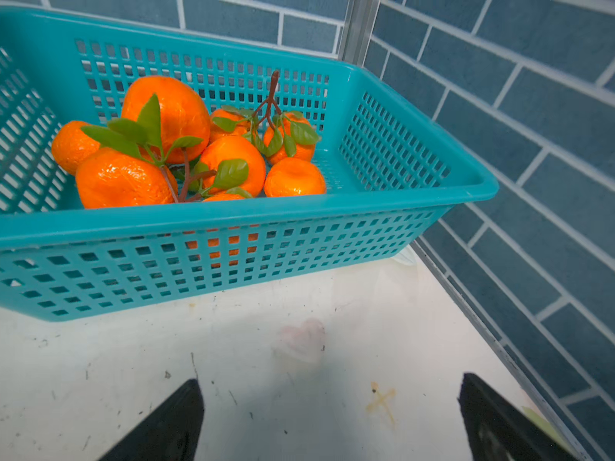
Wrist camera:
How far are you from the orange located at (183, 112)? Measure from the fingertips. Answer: ~0.223 m
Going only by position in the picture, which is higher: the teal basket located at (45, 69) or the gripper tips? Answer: the teal basket located at (45, 69)
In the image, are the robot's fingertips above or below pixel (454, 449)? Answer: above
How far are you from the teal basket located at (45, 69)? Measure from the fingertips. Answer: ~0.340 m
